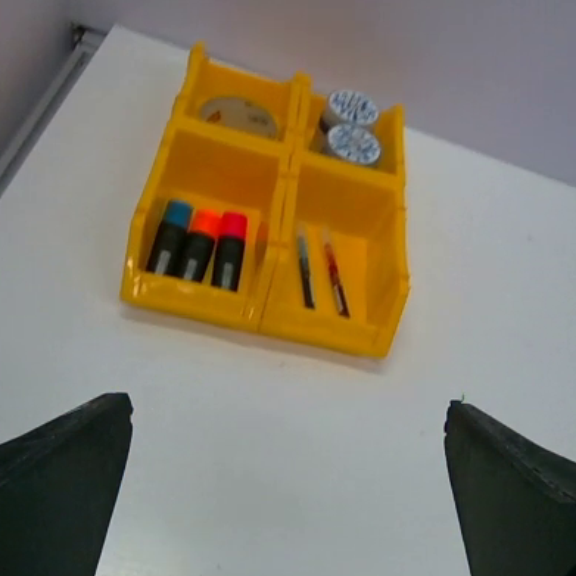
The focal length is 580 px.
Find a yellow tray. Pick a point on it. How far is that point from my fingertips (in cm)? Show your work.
Where the fingertips would meet: at (284, 408), depth: about 14.9 cm
Yellow tray: at (289, 187), depth: about 53.7 cm
Forward = object depth - fingertip depth = 53.7 - 14.9 = 38.8 cm
Right of the fingertips: about -1.1 cm
Down from the fingertips: about -16.2 cm
Distance = sqrt(forward^2 + right^2 + down^2) = sqrt(38.8^2 + (-1.1)^2 + (-16.2)^2) = 42.1 cm
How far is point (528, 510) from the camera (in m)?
0.091
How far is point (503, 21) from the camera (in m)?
0.653
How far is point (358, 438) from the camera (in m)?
0.508
